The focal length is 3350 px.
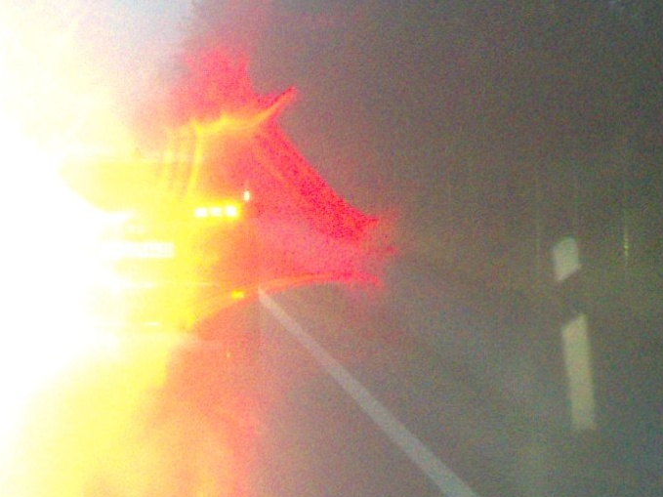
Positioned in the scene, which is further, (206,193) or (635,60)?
(635,60)

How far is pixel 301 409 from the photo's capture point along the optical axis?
74.7 ft

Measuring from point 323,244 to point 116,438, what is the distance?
193 cm

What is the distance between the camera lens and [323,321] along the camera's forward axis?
22881 mm

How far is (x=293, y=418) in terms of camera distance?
22.8 meters

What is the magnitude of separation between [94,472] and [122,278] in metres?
1.33

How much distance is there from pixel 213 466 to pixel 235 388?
0.54 meters

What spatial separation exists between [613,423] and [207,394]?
5843 mm

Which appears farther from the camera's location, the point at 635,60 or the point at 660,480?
the point at 635,60

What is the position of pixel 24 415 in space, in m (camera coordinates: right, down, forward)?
(-2.07, 1.12, 22.60)

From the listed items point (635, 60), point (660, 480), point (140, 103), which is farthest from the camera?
point (635, 60)

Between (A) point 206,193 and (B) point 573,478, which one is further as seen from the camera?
(A) point 206,193

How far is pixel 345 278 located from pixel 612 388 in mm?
5312

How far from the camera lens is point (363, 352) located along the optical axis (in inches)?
897

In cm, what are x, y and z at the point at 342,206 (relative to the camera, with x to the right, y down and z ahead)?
(7, -28, 2289)

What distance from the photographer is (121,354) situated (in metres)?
22.7

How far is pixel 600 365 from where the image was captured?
58.1 feet

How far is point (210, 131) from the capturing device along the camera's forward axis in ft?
74.3

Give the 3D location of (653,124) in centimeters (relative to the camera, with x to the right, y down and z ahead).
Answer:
(457, -175, 4785)

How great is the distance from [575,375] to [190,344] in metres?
5.38

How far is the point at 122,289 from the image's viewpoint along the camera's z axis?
74.3 ft

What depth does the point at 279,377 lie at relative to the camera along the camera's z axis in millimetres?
22762

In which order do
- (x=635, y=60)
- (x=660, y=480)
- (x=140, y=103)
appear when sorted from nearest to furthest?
(x=660, y=480)
(x=140, y=103)
(x=635, y=60)
